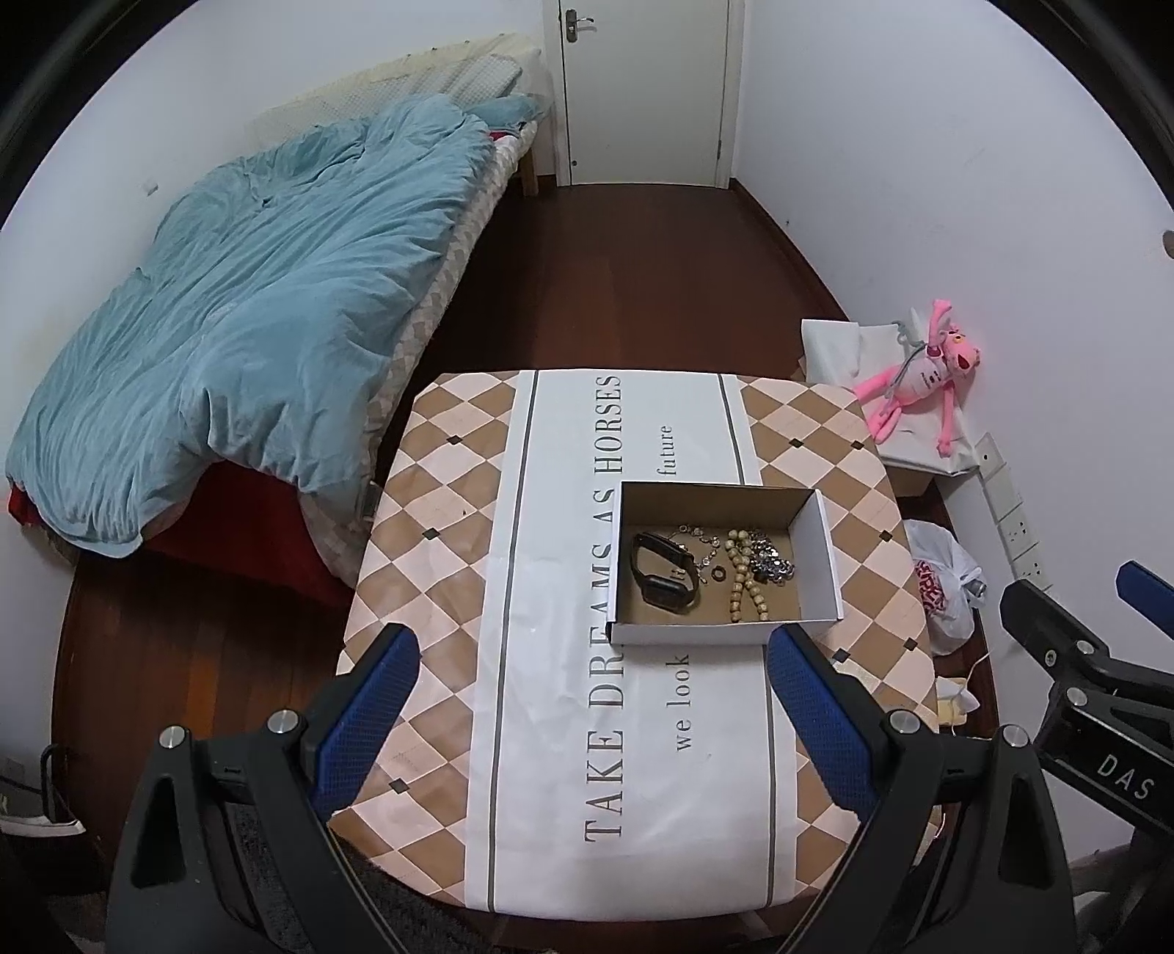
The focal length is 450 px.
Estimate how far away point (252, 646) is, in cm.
77.1
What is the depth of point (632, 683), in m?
0.346
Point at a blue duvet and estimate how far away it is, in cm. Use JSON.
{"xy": [250, 339], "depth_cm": 37.8}
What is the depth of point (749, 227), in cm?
170.7
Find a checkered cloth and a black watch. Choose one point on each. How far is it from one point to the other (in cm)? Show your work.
Checkered cloth: pixel (422, 574), depth ≈ 40.0 cm
Black watch: pixel (670, 594), depth ≈ 35.5 cm
Offset in the image plane ≈ 22.3 cm
Depth offset = 40.0 - 35.5 = 4.5 cm
Distance = √(offset in the image plane² + depth offset²) = √(22.3² + 4.5²) = 22.7 cm
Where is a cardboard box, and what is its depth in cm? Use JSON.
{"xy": [792, 514], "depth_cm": 39.0}
